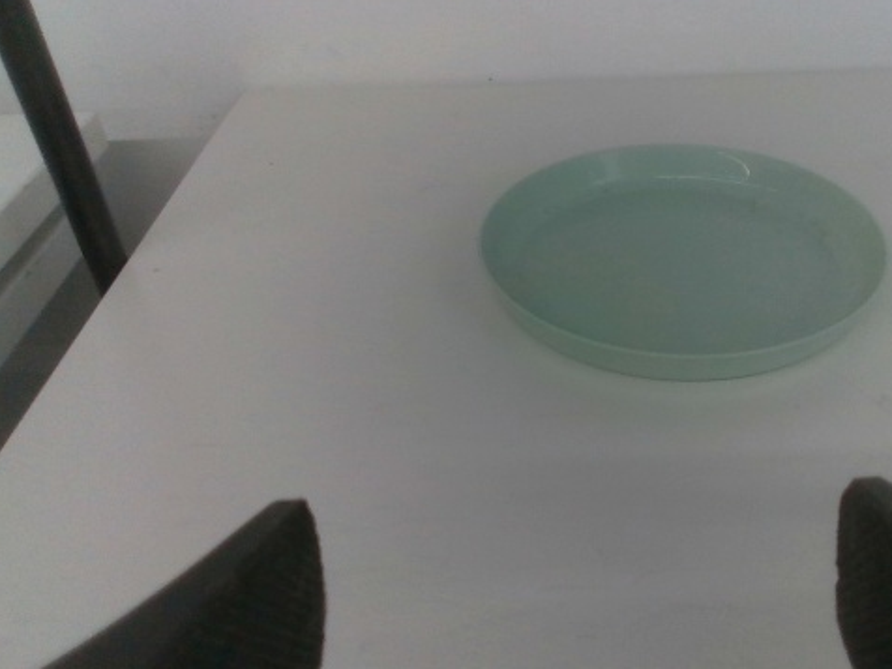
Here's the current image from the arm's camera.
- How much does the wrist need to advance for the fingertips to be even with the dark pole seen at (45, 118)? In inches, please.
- 11.1 in
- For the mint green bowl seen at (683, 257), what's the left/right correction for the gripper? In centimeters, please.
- right by 5.7 cm
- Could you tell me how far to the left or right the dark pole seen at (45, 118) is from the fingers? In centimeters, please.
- left by 22.9 cm
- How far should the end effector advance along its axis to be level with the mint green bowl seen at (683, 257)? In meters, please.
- 0.300 m
